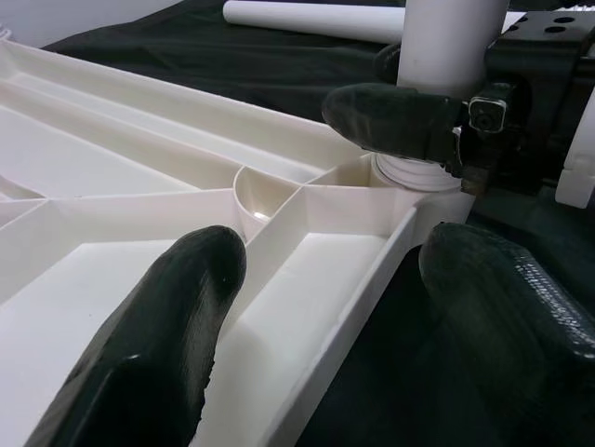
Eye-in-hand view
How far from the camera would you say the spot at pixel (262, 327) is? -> 14.2 cm
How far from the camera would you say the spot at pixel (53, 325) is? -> 15.4 cm
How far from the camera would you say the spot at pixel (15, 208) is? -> 17.3 cm
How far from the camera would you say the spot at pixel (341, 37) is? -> 38.7 cm
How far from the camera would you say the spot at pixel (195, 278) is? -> 7.3 cm
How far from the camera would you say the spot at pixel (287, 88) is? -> 31.1 cm
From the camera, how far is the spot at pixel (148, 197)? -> 17.4 cm
